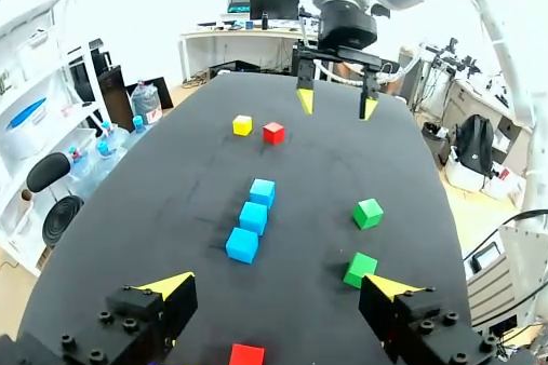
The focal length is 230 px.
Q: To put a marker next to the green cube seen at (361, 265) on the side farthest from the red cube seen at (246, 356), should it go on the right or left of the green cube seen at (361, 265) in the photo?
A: Right
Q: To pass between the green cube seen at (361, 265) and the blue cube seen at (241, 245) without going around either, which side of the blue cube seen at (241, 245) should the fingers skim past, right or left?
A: Right
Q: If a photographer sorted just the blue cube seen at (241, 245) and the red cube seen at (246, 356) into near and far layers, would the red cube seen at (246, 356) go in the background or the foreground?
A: The foreground
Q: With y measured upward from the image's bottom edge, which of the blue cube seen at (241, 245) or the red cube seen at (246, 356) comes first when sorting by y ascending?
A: The red cube
